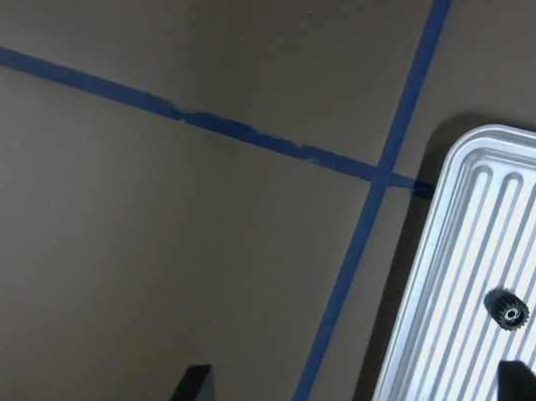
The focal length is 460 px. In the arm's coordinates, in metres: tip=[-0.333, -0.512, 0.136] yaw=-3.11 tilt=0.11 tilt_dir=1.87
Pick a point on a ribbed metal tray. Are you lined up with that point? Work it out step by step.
Ribbed metal tray: at (533, 215)
Spot straight below the gripper: (331, 254)
Error right in the image ≈ 0.128 m
Error up in the image ≈ 0.023 m
Image right, in the arm's axes = (cos(yaw), sin(yaw)) = (cos(-3.11), sin(-3.11)) = (-1.000, -0.032)
Image up, in the arm's axes = (-sin(yaw), cos(yaw)) = (0.032, -1.000)
Move = error right × image right + error up × image up = 0.128 × (-1.000, -0.032) + 0.023 × (0.032, -1.000) = (-0.127, -0.027) m
New position = tip + move = (-0.333, -0.512) + (-0.127, -0.027) = (-0.460, -0.539) m
Distance to move = √((-0.127)² + (-0.027)²) = 0.130 m
Lined up (within 0.02 m)? 0.130 ≥ 0.02, so no
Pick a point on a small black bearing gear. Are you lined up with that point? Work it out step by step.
Small black bearing gear: at (509, 311)
Spot straight below the gripper: (331, 254)
Error right in the image ≈ 0.115 m
Error up in the image ≈ -0.040 m
Image right, in the arm's axes = (cos(yaw), sin(yaw)) = (cos(-3.11), sin(-3.11)) = (-1.000, -0.032)
Image up, in the arm's axes = (-sin(yaw), cos(yaw)) = (0.032, -1.000)
Move = error right × image right + error up × image up = 0.115 × (-1.000, -0.032) + (-0.040) × (0.032, -1.000) = (-0.116, 0.036) m
New position = tip + move = (-0.333, -0.512) + (-0.116, 0.036) = (-0.449, -0.476) m
Distance to move = √((-0.116)² + 0.036²) = 0.121 m
Lined up (within 0.02 m)? 0.121 ≥ 0.02, so no
